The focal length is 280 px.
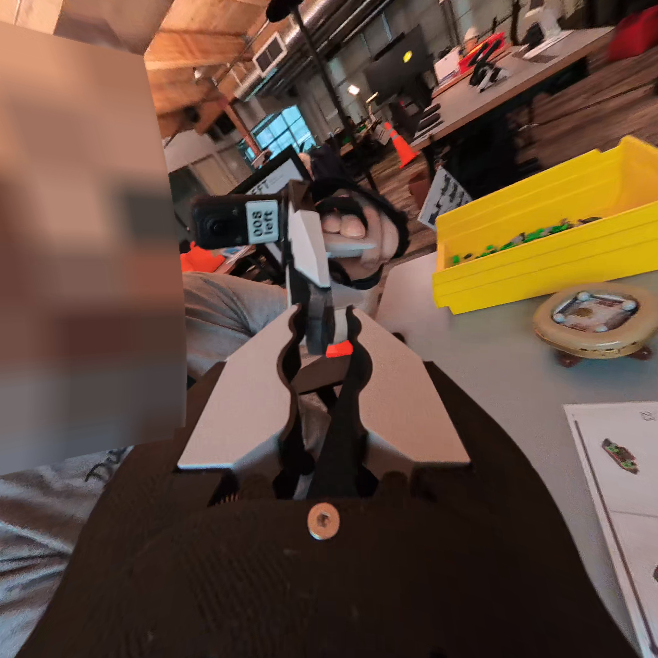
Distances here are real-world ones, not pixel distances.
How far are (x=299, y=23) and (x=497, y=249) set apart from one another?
8.872 feet

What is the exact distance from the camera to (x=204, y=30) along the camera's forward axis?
4708mm

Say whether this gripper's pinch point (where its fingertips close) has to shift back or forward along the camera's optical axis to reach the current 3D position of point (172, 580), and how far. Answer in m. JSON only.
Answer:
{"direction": "back", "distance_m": 0.110}

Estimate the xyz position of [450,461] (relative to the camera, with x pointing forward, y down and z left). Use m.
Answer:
(0.064, 0.031, -0.028)

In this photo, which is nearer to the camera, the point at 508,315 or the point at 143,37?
the point at 508,315

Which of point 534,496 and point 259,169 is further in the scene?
point 259,169

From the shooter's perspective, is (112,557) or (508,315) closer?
(112,557)

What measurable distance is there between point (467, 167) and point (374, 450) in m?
2.024

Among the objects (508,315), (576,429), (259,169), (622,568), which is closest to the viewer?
(622,568)

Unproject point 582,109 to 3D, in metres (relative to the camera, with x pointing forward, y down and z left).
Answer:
(2.536, -2.016, -2.331)

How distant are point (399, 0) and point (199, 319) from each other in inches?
298.94

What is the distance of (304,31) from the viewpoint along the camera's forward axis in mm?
2062

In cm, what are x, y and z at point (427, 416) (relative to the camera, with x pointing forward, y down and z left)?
(7.5, 2.4, -2.7)

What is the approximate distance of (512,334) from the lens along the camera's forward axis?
1.279 ft

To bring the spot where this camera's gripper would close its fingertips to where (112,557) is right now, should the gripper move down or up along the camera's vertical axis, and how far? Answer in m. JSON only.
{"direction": "down", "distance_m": 0.054}

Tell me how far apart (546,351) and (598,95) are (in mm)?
3865

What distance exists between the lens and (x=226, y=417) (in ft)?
0.244

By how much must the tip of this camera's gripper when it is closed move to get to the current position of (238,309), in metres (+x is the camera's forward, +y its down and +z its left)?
(0.291, -0.019, 0.144)

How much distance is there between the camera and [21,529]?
22.7cm

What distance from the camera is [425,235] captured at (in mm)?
2415

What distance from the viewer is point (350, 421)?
407mm

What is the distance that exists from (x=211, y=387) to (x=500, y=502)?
0.256ft

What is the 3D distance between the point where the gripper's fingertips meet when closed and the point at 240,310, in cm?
32.6

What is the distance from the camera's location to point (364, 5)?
486.8cm

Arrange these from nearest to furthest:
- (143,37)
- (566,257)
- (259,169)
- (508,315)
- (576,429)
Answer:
(576,429) → (566,257) → (508,315) → (259,169) → (143,37)

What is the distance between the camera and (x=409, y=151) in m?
4.505

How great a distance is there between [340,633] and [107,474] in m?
0.345
